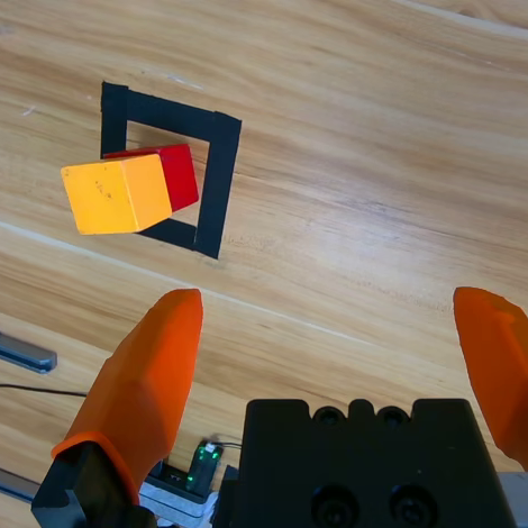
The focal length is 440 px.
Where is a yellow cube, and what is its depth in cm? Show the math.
Position in the image: (117, 196)
Endpoints: (71, 204), (166, 187)
Apparent size = sqrt((166 - 71)^2 + (204 - 187)^2) = 97 px
Real size: about 5.3 cm
Distance = focal length * real size / apparent size = 440 * 5.3 / 97 = 24.0 cm
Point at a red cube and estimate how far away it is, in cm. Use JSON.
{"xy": [178, 163], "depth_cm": 28.6}
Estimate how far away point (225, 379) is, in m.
0.374
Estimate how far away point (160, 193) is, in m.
0.264
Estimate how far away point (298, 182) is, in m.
0.296
